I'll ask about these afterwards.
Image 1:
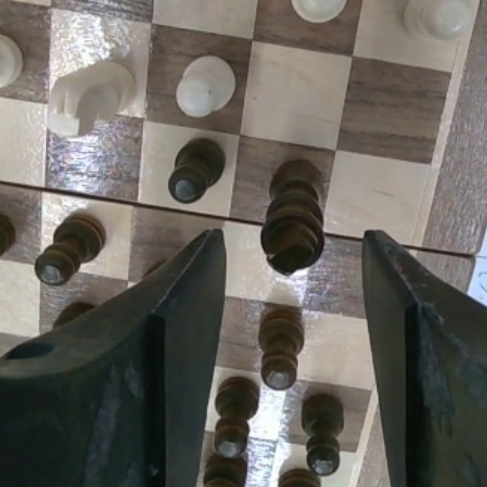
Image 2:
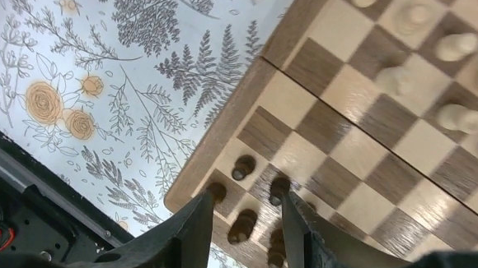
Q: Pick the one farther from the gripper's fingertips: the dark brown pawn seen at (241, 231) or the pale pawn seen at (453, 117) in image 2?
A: the pale pawn
